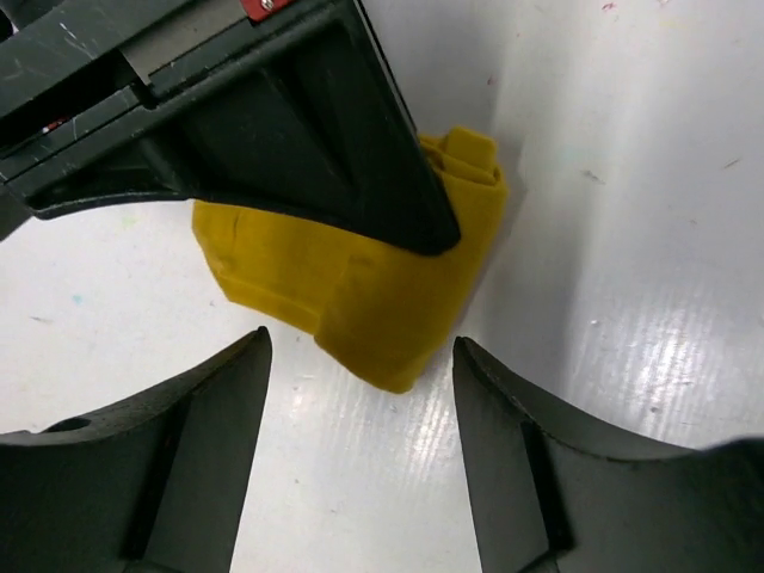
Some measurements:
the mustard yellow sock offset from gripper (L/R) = 0.006 metres right
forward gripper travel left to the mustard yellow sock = 0.014 metres
